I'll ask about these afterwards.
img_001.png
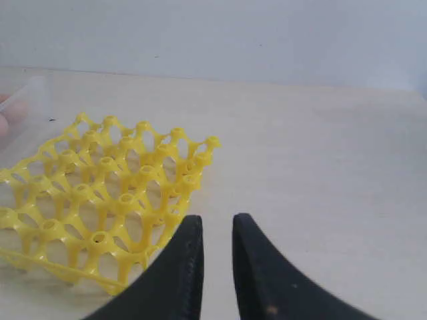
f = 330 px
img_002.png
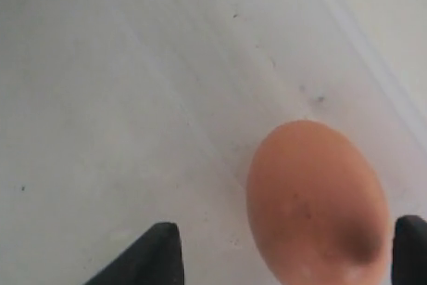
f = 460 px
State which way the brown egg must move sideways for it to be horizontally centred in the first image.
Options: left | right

right

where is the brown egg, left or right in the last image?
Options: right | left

right

